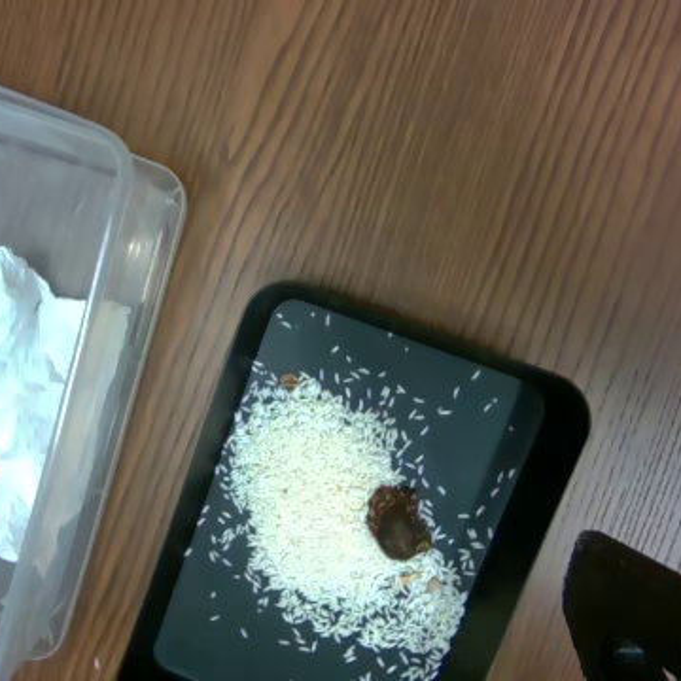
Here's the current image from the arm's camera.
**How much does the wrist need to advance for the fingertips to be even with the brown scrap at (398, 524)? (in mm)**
209 millimetres

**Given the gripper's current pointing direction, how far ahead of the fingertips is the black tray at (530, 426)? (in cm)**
22.7 centimetres

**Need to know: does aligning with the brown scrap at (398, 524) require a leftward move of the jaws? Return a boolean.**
False

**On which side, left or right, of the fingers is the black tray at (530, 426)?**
Right

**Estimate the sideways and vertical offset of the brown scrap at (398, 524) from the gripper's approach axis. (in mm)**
74 millimetres right, 177 millimetres down

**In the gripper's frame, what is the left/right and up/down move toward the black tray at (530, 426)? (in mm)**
148 millimetres right, 120 millimetres down

